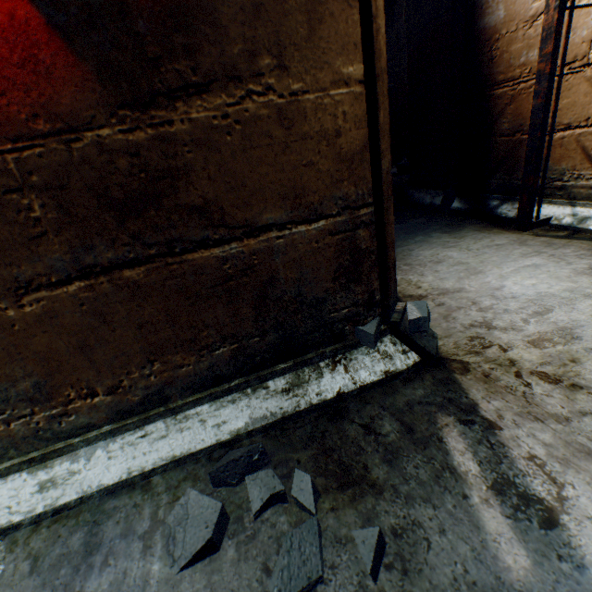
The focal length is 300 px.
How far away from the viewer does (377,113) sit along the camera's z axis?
31.8 inches

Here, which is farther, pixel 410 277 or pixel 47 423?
pixel 410 277

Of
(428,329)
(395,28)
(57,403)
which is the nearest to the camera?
(57,403)

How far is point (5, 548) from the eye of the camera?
31.7 inches

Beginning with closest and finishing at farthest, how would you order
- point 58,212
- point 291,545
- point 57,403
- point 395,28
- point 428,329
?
point 291,545
point 58,212
point 57,403
point 428,329
point 395,28

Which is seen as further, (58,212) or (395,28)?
(395,28)

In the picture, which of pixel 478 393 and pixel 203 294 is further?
pixel 478 393

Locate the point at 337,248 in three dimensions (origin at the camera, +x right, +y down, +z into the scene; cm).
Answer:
(13, -15, 92)

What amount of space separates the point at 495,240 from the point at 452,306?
1.00 metres

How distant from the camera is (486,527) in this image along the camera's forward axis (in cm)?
65

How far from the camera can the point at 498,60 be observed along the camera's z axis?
217 centimetres

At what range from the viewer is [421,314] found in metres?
1.06

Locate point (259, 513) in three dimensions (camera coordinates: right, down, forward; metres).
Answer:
(-0.09, 0.56, 0.75)

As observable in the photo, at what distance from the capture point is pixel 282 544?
2.28ft

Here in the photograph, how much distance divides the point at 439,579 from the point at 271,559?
35cm

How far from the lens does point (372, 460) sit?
0.83m

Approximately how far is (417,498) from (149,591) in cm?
65

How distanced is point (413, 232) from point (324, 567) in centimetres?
243

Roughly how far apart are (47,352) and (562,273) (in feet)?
7.14

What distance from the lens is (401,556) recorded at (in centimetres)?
63

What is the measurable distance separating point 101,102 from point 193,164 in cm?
21

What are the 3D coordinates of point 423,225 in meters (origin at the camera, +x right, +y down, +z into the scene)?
(1.16, -0.65, 2.70)

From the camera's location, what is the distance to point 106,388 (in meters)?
0.87
